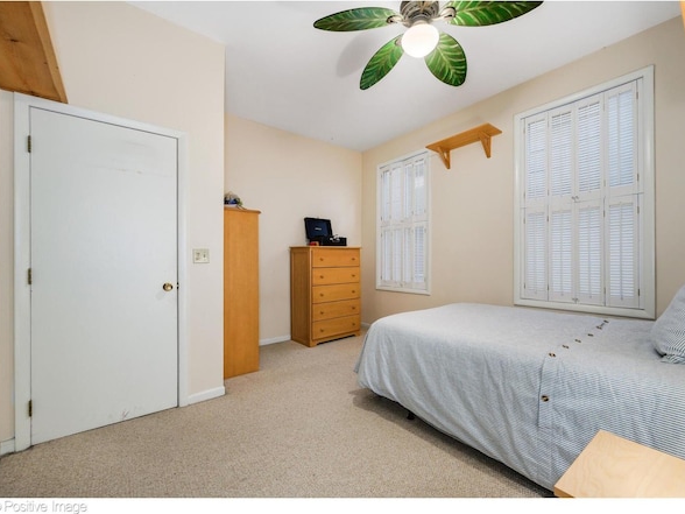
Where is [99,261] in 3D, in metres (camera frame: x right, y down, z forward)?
(-1.50, 0.03, 1.92)

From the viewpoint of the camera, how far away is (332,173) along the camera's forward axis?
4419 millimetres

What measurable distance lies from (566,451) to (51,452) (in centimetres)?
254

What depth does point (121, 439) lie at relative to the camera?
70.6 inches

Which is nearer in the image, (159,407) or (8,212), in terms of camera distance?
(8,212)

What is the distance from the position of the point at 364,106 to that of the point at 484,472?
128 inches

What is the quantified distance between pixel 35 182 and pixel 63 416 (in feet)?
4.45

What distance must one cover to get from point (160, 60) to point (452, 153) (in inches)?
112

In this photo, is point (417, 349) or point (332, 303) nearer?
point (417, 349)

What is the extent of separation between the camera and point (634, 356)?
4.29ft

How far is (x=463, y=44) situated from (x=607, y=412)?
2.49 meters

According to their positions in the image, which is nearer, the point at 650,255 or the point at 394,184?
the point at 650,255

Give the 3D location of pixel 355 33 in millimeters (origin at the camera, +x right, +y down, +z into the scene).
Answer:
(101, -1617, 2200)

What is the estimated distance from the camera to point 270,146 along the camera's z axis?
3856 mm

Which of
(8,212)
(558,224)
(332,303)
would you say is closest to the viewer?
(8,212)

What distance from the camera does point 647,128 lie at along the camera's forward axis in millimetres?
2119

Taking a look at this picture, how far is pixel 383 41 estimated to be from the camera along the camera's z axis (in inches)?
88.9

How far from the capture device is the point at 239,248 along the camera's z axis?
281 centimetres

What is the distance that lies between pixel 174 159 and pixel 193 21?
968mm

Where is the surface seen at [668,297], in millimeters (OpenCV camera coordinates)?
(2242, 281, 2039)

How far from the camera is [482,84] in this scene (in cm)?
282

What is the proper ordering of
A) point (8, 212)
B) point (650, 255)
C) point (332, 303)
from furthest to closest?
point (332, 303) > point (650, 255) > point (8, 212)

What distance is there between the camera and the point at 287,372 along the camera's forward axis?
2.83m
